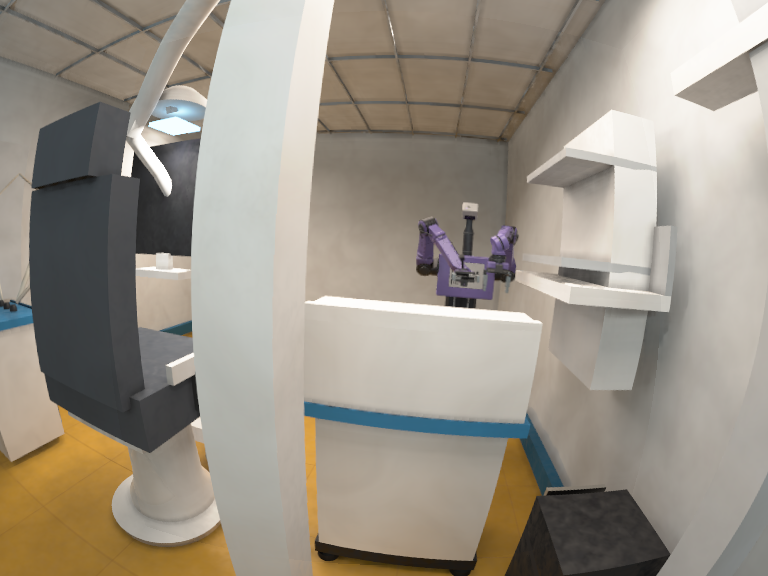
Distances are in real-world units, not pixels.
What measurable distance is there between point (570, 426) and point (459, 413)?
3.845 feet

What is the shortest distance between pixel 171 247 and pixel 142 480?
121.9 cm

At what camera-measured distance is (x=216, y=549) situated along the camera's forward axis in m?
1.165

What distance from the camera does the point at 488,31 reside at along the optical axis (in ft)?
5.932

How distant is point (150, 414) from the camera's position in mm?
931

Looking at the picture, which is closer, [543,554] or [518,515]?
[543,554]

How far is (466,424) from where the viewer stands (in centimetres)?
102.0

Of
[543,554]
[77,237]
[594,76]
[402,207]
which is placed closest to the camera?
[543,554]

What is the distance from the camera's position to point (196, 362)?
0.585 metres

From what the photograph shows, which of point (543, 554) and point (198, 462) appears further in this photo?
point (198, 462)

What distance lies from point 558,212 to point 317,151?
3.352 meters

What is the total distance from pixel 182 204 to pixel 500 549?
239.5cm

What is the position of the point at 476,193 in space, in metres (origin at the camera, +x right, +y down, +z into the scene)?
(1.178, -1.204, 4.278)

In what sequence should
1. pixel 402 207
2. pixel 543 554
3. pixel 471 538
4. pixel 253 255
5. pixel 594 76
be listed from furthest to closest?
pixel 402 207
pixel 594 76
pixel 471 538
pixel 543 554
pixel 253 255

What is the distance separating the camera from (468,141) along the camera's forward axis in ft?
13.806

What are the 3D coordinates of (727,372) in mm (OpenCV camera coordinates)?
(980, 241, 643)

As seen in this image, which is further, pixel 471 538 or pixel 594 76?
pixel 594 76

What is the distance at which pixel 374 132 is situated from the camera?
4.343 meters

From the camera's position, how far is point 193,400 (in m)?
1.180

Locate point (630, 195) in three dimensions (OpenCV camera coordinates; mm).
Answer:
(805, -302, 928)

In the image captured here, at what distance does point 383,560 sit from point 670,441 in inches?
48.22

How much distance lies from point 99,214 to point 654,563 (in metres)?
1.882

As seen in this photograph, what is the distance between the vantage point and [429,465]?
1.107 metres
